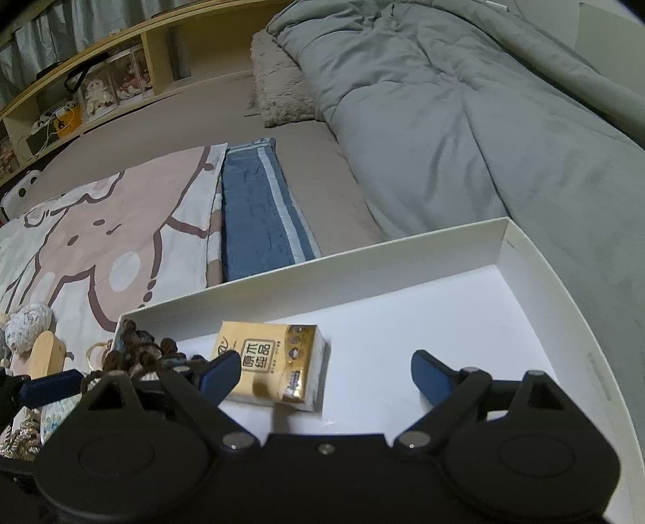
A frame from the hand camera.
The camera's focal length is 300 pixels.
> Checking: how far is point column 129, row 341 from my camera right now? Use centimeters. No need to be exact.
About 16 cm from the camera.
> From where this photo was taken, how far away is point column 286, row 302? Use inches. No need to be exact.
I'd say 8 in.
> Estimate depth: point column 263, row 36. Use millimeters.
It's roughly 586 mm from the lens.
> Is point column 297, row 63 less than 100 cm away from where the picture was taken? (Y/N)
Y.
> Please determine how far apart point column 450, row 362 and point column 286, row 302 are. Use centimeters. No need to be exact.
roughly 12 cm
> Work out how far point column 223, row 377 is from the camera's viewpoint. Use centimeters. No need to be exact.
Its depth is about 11 cm.
